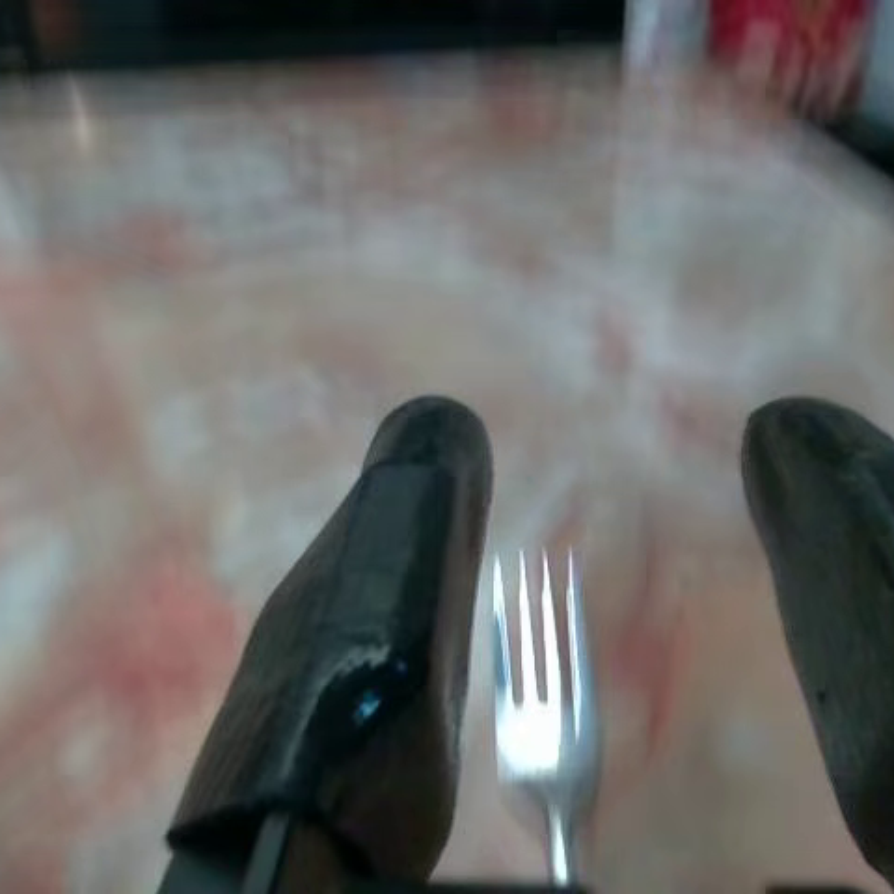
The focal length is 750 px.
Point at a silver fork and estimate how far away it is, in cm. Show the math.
Position in the image: (537, 716)
Opposite edges: (495, 720), (597, 715)
Size in pixels = √((597 − 495)² + (720 − 715)²) = 102 px
Actual size ≈ 2.3 cm
Distance = focal length × actual size / size in pixels = 750 × 2.3 / 102 = 16.9 cm
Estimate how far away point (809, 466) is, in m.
0.083
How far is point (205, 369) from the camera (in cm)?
28.7
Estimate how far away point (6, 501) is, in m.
0.235
